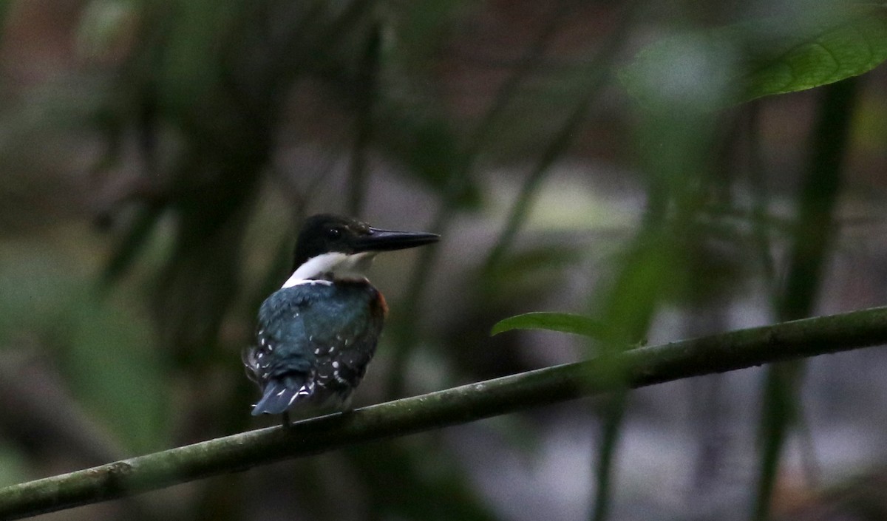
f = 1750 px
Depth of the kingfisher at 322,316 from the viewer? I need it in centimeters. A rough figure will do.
87
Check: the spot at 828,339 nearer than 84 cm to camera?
yes
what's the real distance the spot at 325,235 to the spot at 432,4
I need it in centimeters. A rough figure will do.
16
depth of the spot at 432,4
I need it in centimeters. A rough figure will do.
84
